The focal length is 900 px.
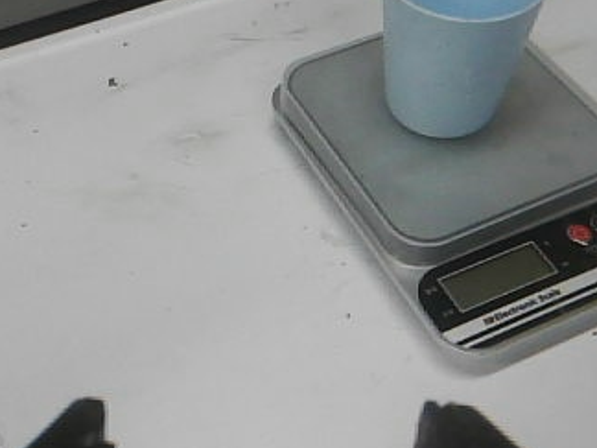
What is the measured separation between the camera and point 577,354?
0.423m

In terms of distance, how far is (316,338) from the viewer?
426 millimetres

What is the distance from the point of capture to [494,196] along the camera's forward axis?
17.27 inches

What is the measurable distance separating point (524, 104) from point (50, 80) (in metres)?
0.275

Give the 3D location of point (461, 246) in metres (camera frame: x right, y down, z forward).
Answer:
(0.077, 0.011, 0.428)

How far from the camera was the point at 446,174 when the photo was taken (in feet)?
1.464

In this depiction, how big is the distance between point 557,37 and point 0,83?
0.342 meters

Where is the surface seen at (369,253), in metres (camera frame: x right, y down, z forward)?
(0.036, 0.015, 0.460)

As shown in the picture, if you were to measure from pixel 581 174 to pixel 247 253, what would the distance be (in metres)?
0.169

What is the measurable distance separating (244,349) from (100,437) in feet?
1.034

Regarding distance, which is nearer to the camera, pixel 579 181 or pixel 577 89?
pixel 579 181

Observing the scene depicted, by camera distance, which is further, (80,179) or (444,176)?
(80,179)

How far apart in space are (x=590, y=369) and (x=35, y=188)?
0.296 metres

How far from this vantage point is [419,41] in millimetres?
410

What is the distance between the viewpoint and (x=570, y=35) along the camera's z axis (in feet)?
1.893

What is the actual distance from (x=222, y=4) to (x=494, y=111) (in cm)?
21.4

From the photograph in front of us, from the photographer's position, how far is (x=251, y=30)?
0.577 meters

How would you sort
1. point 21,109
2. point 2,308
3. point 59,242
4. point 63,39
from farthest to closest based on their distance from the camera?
1. point 63,39
2. point 21,109
3. point 59,242
4. point 2,308

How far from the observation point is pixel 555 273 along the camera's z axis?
1.402 ft

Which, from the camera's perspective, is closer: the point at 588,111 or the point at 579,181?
the point at 579,181

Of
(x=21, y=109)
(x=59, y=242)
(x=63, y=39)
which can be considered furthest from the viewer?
(x=63, y=39)

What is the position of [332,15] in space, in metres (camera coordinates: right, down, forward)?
(0.022, -0.134, 0.588)

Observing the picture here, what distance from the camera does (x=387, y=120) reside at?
18.45 inches
